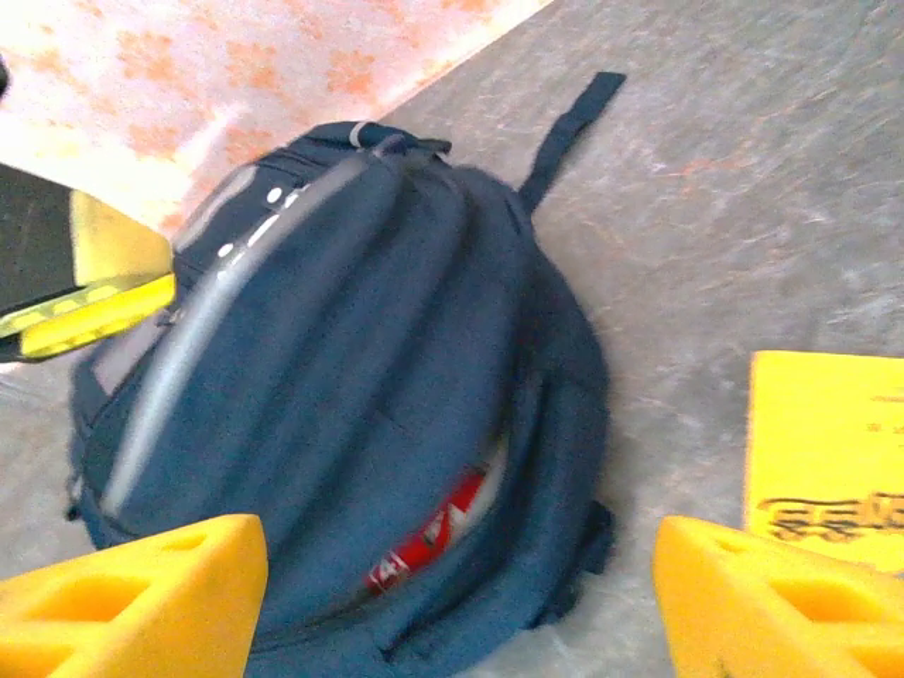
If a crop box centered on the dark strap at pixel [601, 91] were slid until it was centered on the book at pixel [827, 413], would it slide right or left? Right.
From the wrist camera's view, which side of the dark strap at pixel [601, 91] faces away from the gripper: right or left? Right.
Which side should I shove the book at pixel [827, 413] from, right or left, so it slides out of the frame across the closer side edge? Left.
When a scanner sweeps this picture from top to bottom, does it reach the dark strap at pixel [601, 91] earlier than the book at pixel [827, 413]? Yes.
